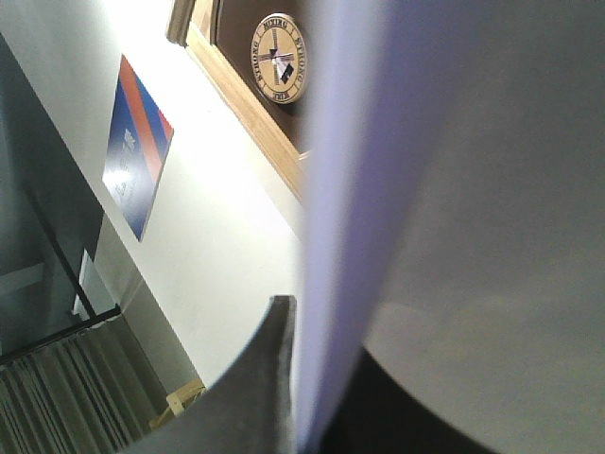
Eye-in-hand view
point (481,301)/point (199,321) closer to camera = point (481,301)
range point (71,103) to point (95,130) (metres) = 0.20
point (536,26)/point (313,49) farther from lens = point (313,49)
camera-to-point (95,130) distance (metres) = 1.65
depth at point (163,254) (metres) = 1.54
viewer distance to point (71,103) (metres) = 1.75
